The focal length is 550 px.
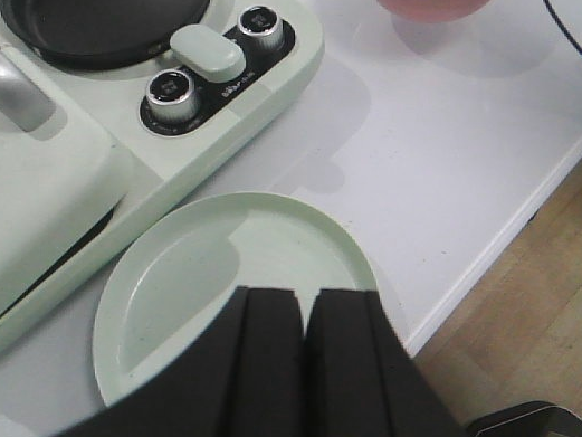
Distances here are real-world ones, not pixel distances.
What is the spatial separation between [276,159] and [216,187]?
0.171ft

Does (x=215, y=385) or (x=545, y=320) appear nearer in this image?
(x=215, y=385)

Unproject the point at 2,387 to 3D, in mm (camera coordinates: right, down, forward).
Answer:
(-184, 108, 362)

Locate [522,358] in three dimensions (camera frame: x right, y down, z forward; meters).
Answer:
(0.483, 0.291, 1.144)

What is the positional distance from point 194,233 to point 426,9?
244 mm

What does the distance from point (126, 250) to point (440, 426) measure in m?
0.329

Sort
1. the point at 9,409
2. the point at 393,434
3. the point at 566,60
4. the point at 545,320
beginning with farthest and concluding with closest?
the point at 545,320
the point at 566,60
the point at 9,409
the point at 393,434

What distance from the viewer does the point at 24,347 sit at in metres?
0.373

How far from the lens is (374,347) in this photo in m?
0.092

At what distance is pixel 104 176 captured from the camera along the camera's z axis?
0.311 m

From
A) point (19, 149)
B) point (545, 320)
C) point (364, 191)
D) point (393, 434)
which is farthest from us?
point (545, 320)

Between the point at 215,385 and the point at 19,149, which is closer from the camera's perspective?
the point at 215,385

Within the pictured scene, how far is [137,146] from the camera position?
1.217ft

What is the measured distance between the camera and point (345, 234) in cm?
37.5

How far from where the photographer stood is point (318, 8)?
506 millimetres

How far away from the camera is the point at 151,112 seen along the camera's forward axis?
0.380 metres

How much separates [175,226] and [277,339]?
304mm

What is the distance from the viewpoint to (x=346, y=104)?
45.3 cm

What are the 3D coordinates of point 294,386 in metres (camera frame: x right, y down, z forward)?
(0.001, 0.025, 0.082)

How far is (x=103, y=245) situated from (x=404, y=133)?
9.51 inches

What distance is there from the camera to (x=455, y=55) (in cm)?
47.0

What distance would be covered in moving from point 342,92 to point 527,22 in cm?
18.3

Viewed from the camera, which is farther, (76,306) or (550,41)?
(550,41)
